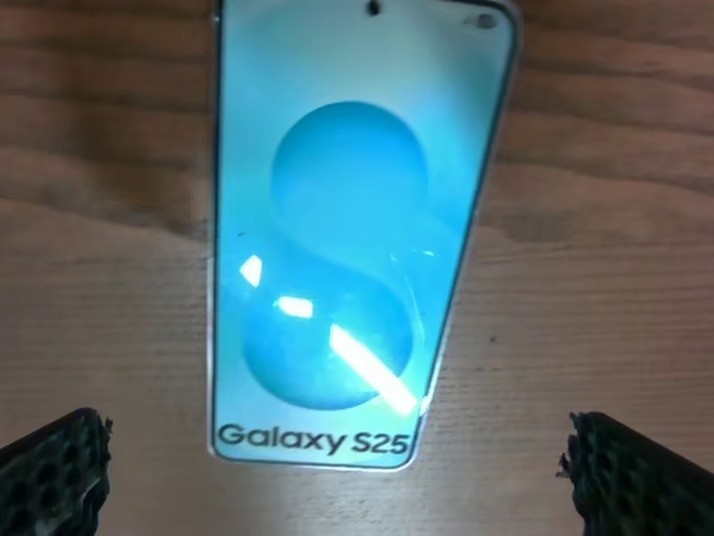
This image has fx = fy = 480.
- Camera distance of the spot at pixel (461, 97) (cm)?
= 12
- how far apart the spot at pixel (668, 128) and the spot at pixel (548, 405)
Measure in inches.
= 4
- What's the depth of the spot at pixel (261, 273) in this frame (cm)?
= 13
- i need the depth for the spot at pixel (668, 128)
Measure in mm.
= 136
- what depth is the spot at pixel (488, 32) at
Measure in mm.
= 111
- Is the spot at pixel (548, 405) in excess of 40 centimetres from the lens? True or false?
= False
